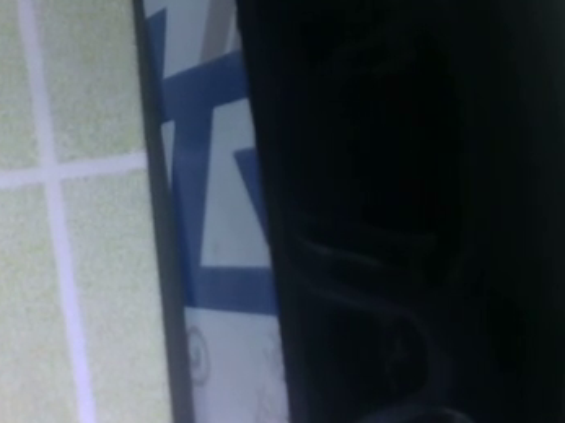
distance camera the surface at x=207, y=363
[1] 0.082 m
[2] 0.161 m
[2] 0.161 m
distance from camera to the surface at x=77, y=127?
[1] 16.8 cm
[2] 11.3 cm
[1] 16.8 cm
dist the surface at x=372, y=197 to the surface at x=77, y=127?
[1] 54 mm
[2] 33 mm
[1] 54 mm
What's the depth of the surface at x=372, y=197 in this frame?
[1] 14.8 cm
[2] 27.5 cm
[1] 14.8 cm
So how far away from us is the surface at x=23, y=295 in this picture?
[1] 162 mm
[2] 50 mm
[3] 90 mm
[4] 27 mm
[1] 162 mm
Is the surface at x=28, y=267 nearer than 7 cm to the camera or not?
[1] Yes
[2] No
[2] No
